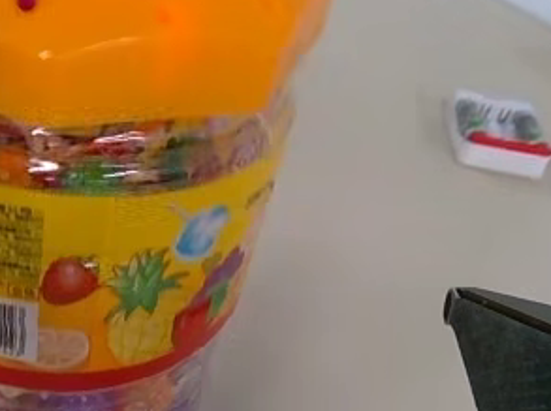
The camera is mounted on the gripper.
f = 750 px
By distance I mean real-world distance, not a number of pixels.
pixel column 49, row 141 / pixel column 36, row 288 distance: 4 cm.
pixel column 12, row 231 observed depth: 15 cm.
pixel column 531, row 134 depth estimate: 56 cm.
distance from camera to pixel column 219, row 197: 17 cm.
